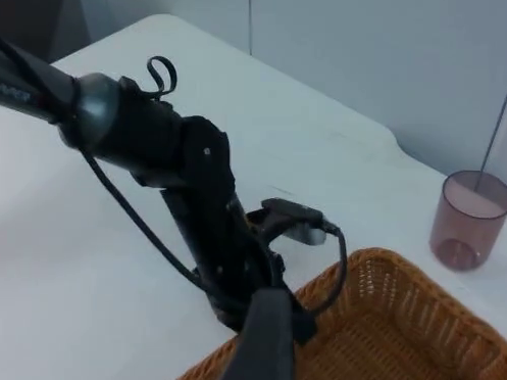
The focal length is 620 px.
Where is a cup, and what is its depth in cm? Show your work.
Pixel: (468, 220)
Endpoints: (444, 264), (487, 174)
Size in the image = sqrt((487 - 444)^2 + (264 - 174)^2) = 100 px
Actual size ≈ 11.0 cm
Distance = focal length * actual size / size in the image = 620 * 11.0 / 100 = 68.2 cm
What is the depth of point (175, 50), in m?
1.044
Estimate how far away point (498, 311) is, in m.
0.654
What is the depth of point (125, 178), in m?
0.816
